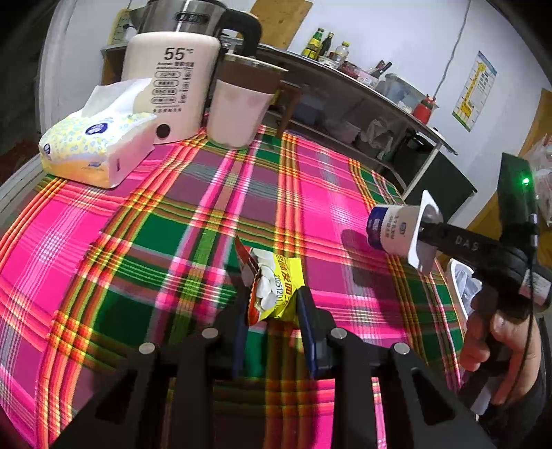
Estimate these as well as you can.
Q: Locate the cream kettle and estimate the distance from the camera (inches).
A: <169, 90>, 7.6 inches
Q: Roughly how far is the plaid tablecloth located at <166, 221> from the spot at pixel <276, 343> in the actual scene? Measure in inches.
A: 5.0 inches
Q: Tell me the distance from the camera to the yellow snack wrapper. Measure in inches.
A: 4.4 inches
